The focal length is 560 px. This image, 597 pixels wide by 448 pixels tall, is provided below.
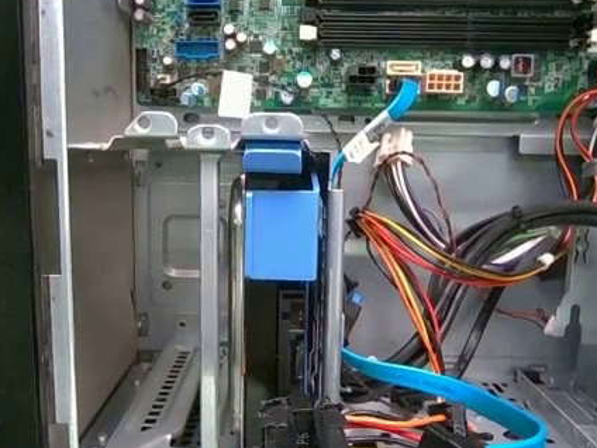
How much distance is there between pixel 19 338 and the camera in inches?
5.79

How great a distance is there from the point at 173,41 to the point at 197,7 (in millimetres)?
21

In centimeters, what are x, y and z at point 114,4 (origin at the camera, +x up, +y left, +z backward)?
(10.6, 8.9, -26.4)

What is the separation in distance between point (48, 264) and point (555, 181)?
0.269 meters

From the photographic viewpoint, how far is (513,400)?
11.93 inches

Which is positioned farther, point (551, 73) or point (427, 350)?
point (551, 73)

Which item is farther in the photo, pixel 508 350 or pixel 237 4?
pixel 508 350

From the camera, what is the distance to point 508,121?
307mm

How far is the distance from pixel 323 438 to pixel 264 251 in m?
0.055

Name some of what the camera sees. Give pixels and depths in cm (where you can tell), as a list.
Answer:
- flat blue data cable (448, 393)
- disk (279, 233): 16.1 cm
- metal drive cage (166, 305): 32.1 cm

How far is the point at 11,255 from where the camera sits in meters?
0.144

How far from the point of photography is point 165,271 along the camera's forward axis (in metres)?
0.319

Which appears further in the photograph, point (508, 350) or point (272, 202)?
point (508, 350)

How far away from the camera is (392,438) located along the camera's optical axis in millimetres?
174

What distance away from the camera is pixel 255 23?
0.287 metres

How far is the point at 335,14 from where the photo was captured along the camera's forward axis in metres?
0.282

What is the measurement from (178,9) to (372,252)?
0.160m

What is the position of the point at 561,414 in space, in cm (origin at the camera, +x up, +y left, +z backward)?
(-9.0, -12.3, -26.8)
